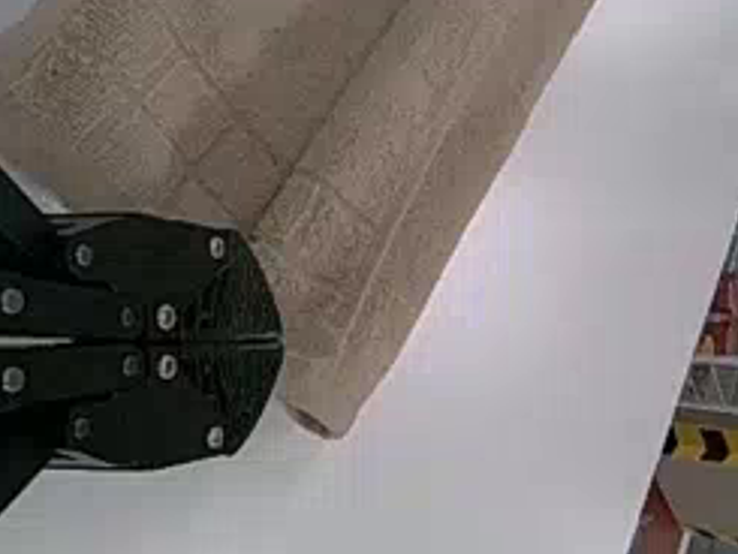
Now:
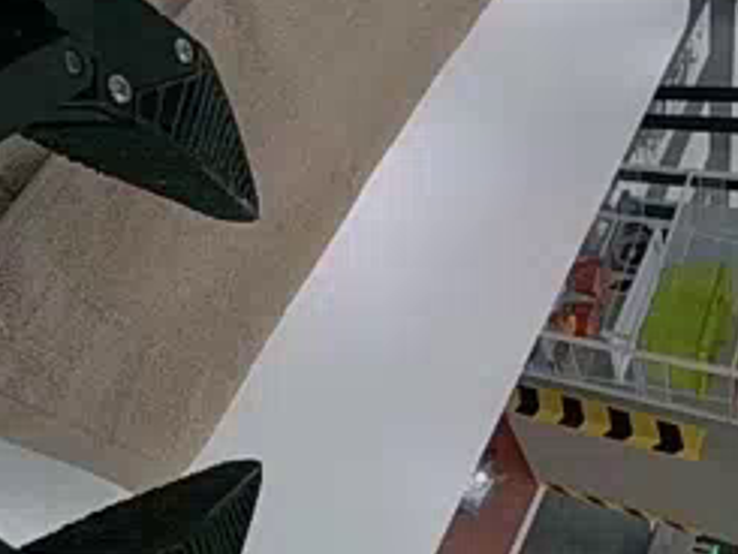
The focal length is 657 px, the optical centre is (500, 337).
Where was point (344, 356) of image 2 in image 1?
[525, 304]
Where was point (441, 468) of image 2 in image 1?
[625, 453]
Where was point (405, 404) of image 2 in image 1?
[586, 371]
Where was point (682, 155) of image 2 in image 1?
out of view
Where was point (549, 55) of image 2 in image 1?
[689, 6]
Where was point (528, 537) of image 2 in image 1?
out of view
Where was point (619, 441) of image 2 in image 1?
out of view
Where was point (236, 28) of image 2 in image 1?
out of view
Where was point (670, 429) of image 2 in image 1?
out of view
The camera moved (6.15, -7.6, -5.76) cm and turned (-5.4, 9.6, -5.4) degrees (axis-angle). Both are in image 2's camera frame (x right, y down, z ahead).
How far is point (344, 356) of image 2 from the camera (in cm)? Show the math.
Same point in image 1: (525, 304)
Lens distortion: small
Corrected for the turn = (525, 304) rotated by (5.4, -9.6, 5.4) degrees = (420, 238)
Shift in y = 238 - 356 = -118 px
Pixels from centre = 238 - 337 = -99 px
Depth = (focal length × move down - pixels from centre × move ahead) / shift = (657 × (-7.6) - (-99) × (-5.76)) / (-118) = (-4993.2 - 570.24) / (-118) = -5563.44 / (-118) = 47.1 cm
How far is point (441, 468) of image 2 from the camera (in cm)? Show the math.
Same point in image 1: (625, 453)
Lens distortion: small
Corrected for the turn = (625, 453) rotated by (5.4, -9.6, 5.4) degrees = (504, 394)
Shift in y = 394 - 468 = -74 px
Pixels from centre = 394 - 337 = 57 px
Depth = (focal length × move down - pixels from centre × move ahead) / shift = (657 × (-7.6) - 57 × (-5.76)) / (-74) = (-4993.2 - (-328.32)) / (-74) = -4664.88 / (-74) = 63.0 cm
